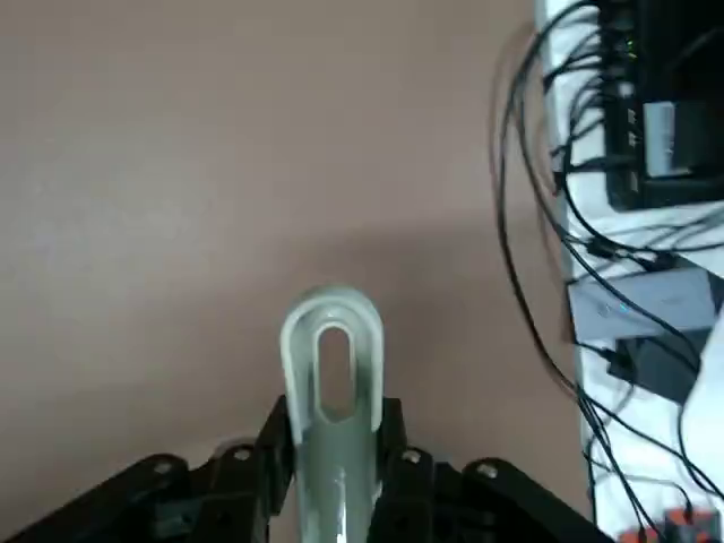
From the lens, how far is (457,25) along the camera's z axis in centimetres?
42.4

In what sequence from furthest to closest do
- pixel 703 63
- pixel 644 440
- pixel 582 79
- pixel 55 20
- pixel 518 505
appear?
pixel 644 440
pixel 582 79
pixel 703 63
pixel 55 20
pixel 518 505

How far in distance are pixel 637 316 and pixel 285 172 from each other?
388 millimetres

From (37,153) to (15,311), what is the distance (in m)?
0.132

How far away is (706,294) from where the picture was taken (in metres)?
0.450

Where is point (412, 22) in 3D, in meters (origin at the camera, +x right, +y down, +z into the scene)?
(0.046, -0.243, 0.414)

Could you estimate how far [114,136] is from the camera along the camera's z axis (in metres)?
0.366

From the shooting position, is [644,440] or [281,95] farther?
[644,440]

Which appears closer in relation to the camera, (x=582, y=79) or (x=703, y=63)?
(x=703, y=63)

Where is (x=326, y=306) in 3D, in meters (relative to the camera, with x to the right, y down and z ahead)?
(-0.011, 0.008, 0.124)

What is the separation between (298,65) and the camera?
0.394 metres

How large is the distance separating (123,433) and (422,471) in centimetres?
37.5

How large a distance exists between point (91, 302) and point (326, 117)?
0.263 metres

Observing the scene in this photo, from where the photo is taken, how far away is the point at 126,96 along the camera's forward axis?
36.6 centimetres

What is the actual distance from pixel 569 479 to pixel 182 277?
46.5cm

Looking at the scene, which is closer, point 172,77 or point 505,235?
point 172,77

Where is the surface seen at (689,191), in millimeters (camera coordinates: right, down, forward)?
(330, -87, 440)

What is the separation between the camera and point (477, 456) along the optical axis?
464 mm

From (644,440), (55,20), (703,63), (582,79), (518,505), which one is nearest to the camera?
(518,505)

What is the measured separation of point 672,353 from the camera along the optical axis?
18.54 inches

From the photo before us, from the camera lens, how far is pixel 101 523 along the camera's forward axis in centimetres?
8.5

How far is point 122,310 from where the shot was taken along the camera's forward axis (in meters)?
0.378

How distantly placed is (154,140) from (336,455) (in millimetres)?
339
